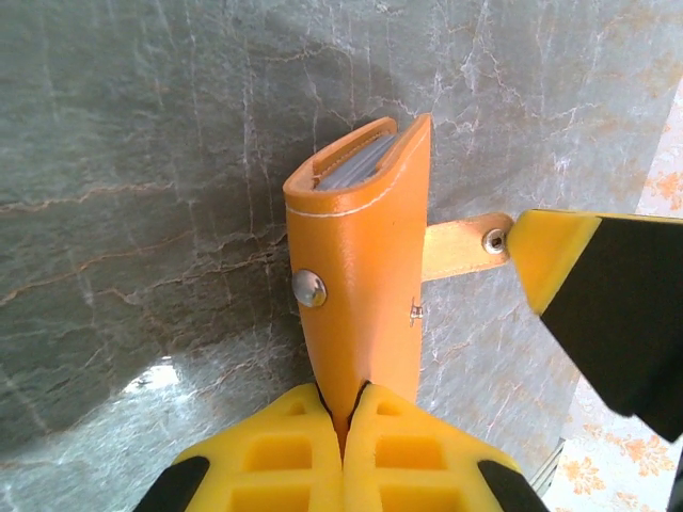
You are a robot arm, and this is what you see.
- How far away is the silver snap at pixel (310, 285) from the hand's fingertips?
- 4 cm
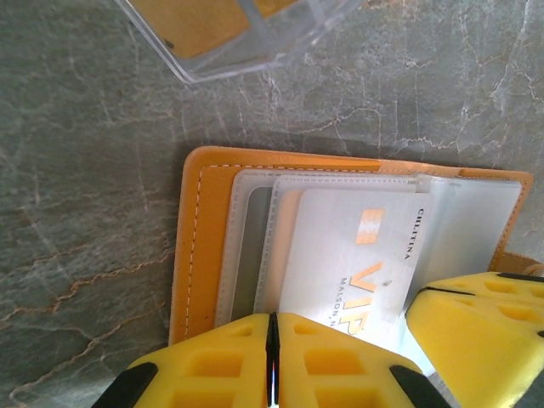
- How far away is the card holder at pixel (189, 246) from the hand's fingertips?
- 4 cm
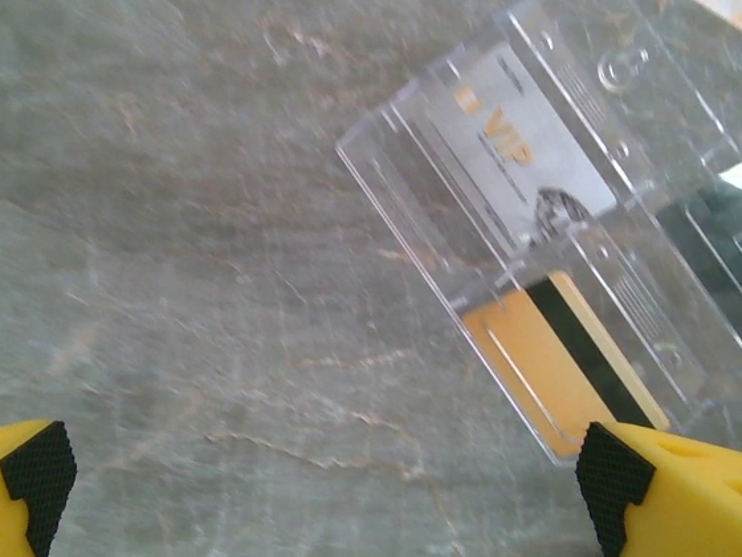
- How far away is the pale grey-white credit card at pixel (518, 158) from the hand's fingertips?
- 19 cm
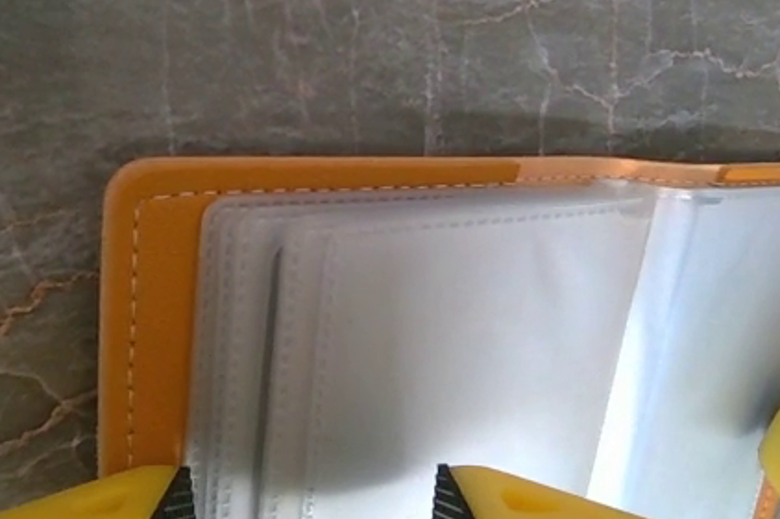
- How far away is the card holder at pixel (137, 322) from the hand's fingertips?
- 3 cm
